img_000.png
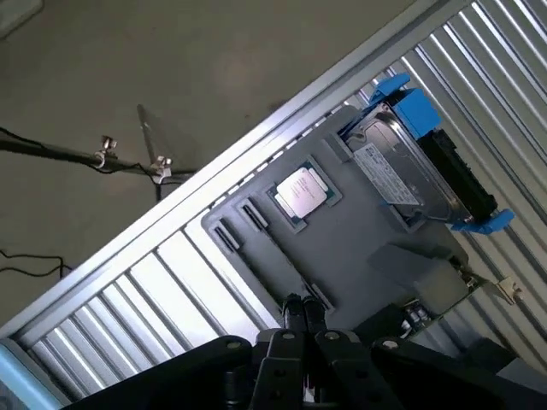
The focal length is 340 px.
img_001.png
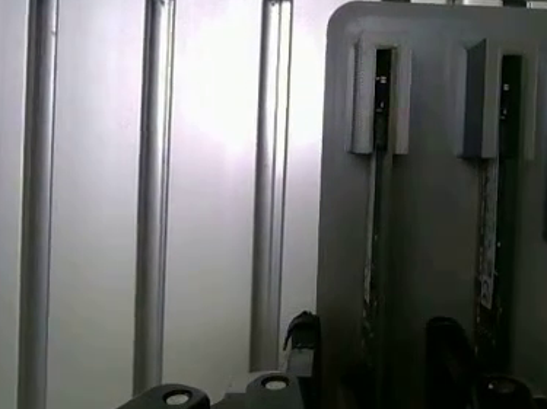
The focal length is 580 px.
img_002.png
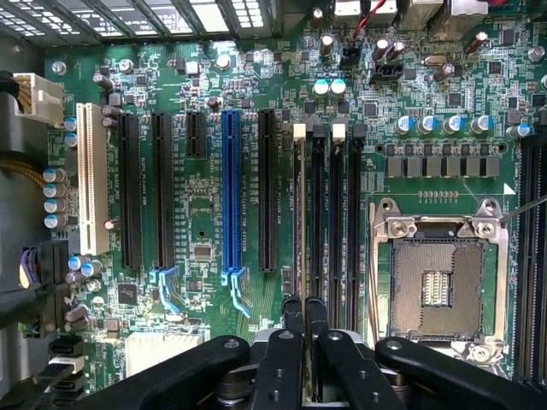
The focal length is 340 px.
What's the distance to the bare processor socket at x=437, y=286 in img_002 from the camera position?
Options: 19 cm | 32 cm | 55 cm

19 cm

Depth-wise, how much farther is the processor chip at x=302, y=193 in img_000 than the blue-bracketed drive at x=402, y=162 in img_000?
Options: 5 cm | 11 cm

11 cm

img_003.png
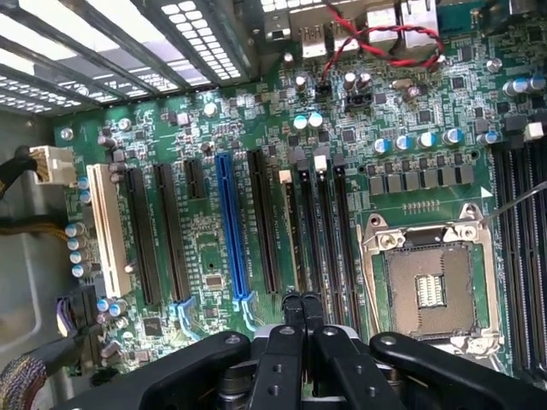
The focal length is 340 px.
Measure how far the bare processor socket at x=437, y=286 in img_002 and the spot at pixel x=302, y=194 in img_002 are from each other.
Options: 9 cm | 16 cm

9 cm

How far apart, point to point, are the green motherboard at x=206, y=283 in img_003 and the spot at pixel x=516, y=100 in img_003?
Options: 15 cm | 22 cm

22 cm

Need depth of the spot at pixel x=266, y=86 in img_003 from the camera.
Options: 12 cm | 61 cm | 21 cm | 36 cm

21 cm

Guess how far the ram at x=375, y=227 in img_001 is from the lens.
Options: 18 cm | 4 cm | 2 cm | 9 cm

18 cm

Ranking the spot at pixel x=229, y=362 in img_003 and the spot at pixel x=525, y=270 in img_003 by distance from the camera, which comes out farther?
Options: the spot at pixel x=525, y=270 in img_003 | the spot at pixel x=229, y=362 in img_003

the spot at pixel x=525, y=270 in img_003

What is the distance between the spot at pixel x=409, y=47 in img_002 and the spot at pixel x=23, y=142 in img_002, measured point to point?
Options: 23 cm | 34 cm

23 cm

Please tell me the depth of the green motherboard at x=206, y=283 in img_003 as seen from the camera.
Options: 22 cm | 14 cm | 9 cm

22 cm

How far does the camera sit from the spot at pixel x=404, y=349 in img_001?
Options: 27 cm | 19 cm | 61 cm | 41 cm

19 cm

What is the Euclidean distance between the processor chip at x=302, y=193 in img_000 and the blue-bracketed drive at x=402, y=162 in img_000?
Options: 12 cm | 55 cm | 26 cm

12 cm

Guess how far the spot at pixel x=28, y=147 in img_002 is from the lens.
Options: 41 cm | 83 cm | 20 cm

20 cm

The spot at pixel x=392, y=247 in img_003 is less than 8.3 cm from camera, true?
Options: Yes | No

No

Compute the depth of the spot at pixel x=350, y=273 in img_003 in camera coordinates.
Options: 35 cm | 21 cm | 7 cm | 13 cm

21 cm

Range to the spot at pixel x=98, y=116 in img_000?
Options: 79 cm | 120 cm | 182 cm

120 cm

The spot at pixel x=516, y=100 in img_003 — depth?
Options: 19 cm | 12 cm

19 cm

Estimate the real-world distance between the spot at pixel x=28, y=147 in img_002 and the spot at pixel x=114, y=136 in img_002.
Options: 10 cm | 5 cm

5 cm

